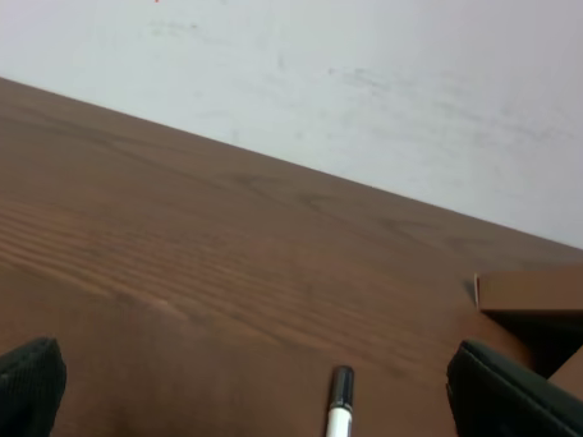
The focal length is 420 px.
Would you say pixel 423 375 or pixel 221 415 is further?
pixel 423 375

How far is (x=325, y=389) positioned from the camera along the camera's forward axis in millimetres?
309

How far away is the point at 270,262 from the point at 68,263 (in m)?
0.185

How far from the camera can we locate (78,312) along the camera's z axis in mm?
292

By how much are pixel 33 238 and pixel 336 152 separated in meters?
0.417

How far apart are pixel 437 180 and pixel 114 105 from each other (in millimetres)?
494

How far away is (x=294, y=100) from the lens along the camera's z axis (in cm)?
58.4

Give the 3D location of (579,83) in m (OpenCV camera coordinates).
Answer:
(0.362, -0.171, 0.555)

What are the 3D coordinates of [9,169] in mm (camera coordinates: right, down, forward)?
(-296, -52, 406)

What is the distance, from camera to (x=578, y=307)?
35.1cm

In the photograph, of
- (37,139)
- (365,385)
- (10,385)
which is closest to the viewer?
(10,385)

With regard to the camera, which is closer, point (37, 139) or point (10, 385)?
point (10, 385)

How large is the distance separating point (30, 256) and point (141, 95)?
0.343 meters

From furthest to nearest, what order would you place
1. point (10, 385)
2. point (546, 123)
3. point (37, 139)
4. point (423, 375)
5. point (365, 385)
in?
1. point (546, 123)
2. point (37, 139)
3. point (423, 375)
4. point (365, 385)
5. point (10, 385)

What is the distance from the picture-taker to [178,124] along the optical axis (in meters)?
0.609

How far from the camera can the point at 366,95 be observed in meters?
0.576

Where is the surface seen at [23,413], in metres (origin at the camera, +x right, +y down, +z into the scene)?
(-0.054, 0.039, 0.078)

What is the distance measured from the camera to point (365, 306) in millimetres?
404

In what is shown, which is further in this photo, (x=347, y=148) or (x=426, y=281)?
(x=347, y=148)

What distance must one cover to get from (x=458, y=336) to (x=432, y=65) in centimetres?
34.3

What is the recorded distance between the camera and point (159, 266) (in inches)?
14.14

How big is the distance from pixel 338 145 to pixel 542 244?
0.343 metres

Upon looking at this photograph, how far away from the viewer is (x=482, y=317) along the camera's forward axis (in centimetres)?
44.9
